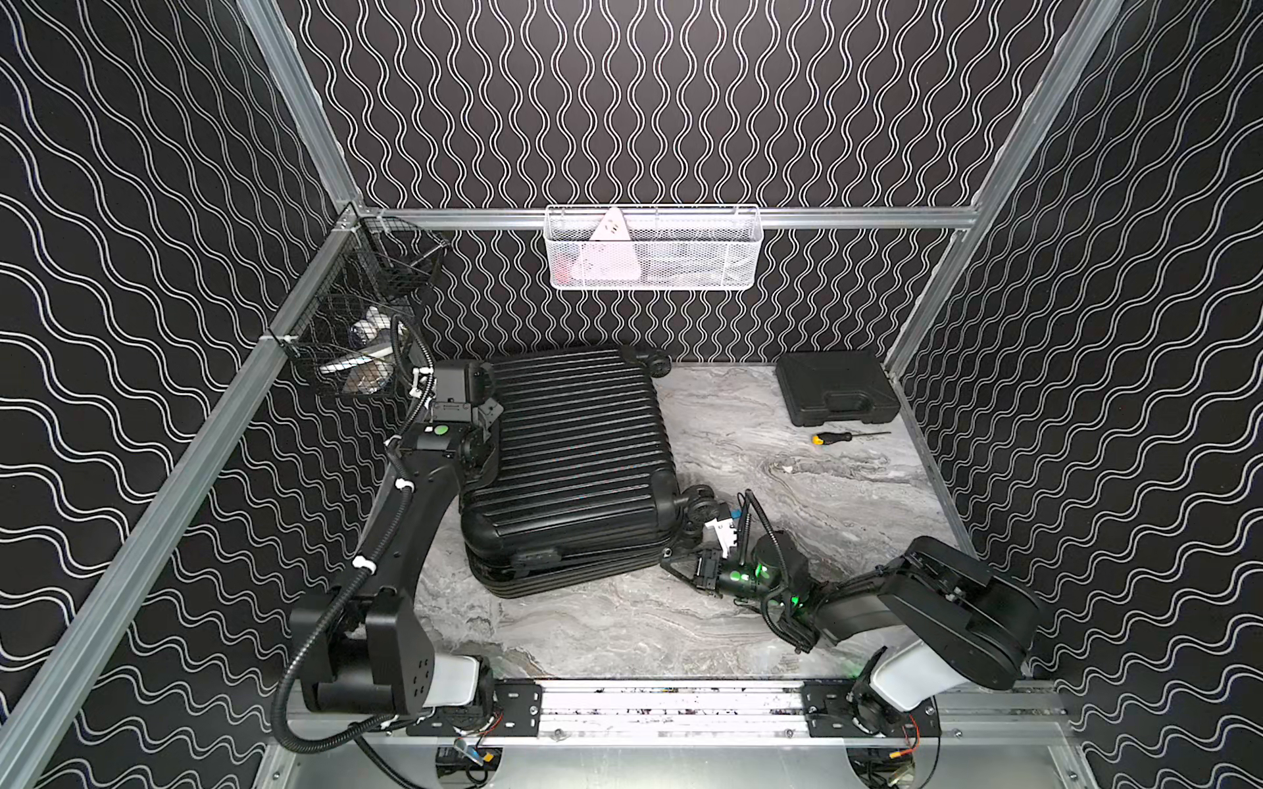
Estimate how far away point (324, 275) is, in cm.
81.4
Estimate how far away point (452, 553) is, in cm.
92.2
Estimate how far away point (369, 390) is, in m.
0.793
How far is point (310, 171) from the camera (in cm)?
84.1
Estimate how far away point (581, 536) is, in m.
0.759
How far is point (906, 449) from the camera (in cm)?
107.5
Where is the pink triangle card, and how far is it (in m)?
(610, 254), 0.875 m
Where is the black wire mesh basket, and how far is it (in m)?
(348, 330), 0.850 m
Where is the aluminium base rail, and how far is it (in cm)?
(747, 712), 77.1 cm
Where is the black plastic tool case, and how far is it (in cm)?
(847, 385), 109.8 cm
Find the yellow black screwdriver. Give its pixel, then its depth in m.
(822, 438), 1.062 m
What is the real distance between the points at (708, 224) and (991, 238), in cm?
54.2
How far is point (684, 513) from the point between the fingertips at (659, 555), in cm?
9.2
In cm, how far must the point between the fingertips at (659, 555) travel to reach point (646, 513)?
9.8
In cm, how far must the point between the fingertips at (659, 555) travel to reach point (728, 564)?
11.7
